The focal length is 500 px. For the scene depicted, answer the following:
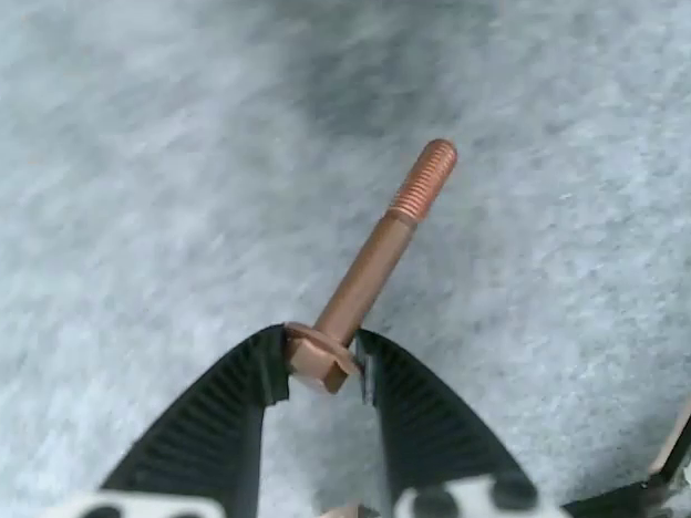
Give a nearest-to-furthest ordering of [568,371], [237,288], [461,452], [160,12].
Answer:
[461,452]
[160,12]
[237,288]
[568,371]

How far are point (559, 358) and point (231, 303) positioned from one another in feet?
0.453

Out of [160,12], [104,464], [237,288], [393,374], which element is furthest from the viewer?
[104,464]

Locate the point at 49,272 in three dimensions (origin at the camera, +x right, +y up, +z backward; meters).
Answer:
(-0.112, -0.005, -0.190)

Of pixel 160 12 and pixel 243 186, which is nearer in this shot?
pixel 160 12

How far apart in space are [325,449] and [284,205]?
0.124 m

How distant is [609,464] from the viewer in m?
0.243

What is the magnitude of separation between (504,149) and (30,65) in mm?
154

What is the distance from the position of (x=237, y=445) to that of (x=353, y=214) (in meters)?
0.105

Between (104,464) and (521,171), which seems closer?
(521,171)

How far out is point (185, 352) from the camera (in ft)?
0.683

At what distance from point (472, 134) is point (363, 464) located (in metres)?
0.162

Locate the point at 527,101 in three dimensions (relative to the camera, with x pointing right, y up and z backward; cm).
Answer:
(5.8, 5.0, -16.0)

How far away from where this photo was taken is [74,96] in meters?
0.160

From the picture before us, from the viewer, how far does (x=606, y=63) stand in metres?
0.155

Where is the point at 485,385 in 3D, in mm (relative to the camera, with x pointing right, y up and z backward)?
(61, -56, -219)

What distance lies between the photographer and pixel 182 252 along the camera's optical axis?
0.612ft

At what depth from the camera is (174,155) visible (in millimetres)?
169

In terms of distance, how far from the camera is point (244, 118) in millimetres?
163

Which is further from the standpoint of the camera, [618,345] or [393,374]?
[618,345]

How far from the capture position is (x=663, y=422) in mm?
228

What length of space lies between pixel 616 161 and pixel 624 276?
47mm

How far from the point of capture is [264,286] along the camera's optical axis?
0.194 metres
